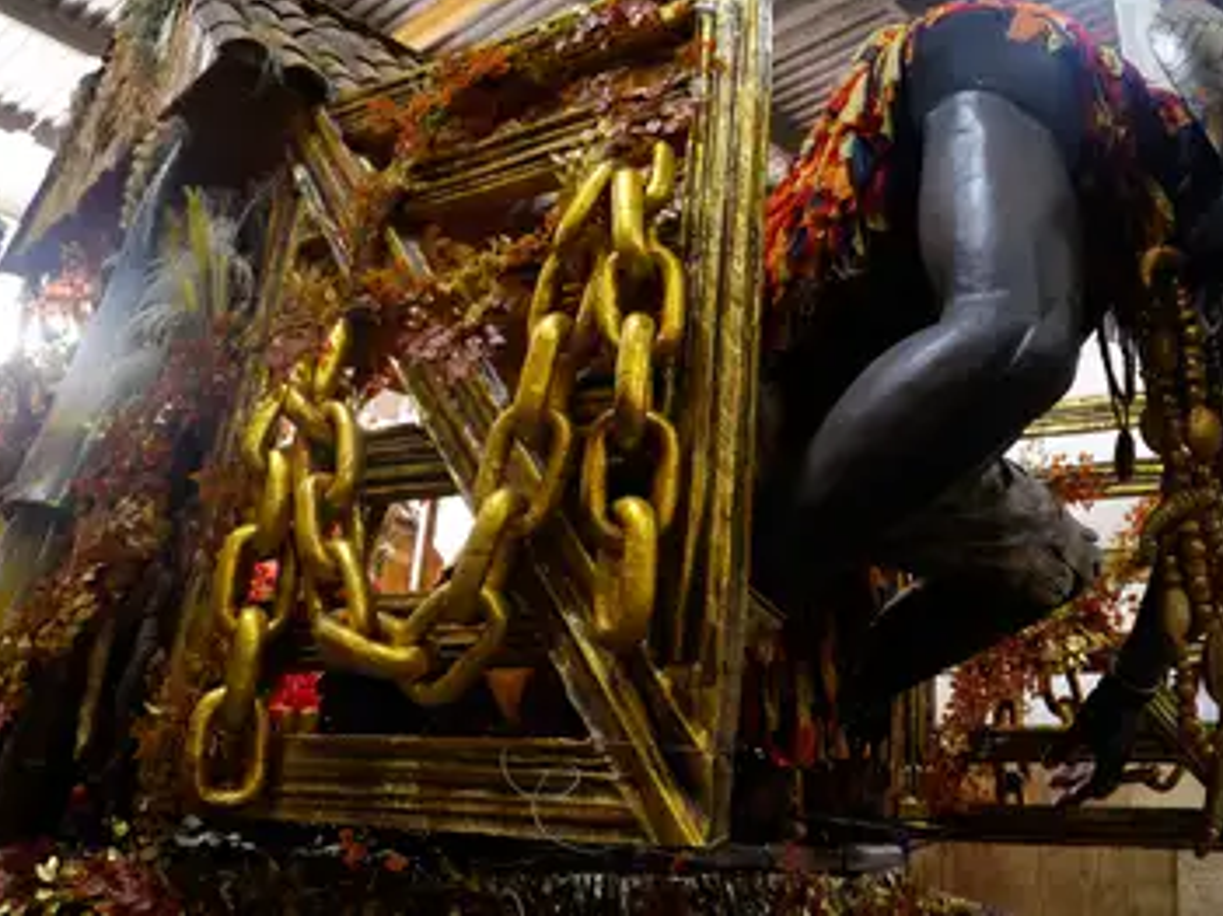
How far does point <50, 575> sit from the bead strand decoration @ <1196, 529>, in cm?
379
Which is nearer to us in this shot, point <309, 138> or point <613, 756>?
point <613, 756>
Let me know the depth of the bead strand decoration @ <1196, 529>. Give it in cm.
403
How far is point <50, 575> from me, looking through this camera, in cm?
430
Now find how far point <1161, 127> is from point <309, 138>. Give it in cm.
295
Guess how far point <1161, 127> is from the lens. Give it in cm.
417
